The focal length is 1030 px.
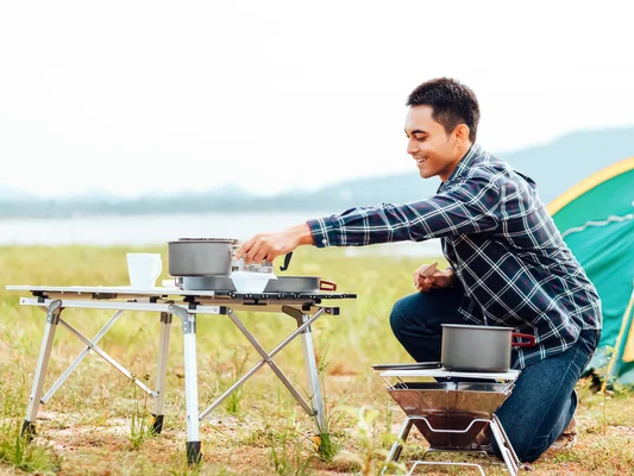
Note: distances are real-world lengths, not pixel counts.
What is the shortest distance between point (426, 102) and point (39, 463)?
197cm

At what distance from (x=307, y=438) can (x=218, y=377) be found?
172 cm

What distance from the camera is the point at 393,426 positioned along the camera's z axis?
511 centimetres

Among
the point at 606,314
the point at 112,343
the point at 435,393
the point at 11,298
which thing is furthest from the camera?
the point at 11,298

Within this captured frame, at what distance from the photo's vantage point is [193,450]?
11.6ft

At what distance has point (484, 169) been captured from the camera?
12.8ft

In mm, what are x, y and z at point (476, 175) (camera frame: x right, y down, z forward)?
(596, -233, 3846)

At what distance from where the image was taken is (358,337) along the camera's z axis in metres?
8.27

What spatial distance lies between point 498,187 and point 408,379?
143 centimetres

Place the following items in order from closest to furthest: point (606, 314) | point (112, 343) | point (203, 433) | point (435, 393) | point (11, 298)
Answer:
point (435, 393) → point (203, 433) → point (606, 314) → point (112, 343) → point (11, 298)

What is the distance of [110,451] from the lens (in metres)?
4.07

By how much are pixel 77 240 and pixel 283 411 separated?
19.6 m

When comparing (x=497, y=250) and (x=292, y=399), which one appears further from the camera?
(x=292, y=399)

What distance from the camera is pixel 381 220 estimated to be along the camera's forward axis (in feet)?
12.0

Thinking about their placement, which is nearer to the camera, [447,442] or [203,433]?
[447,442]

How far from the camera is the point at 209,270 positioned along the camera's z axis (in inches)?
139

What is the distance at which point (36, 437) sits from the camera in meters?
4.03

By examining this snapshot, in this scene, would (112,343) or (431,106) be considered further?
(112,343)

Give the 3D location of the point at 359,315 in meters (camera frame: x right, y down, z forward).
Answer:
(0.37, 0.67, 8.90)

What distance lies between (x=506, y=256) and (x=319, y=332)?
9.59 ft

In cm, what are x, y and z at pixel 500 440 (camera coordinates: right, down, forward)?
(63, 70, 356)

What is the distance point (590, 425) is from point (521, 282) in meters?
1.49

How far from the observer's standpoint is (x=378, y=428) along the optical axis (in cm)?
484
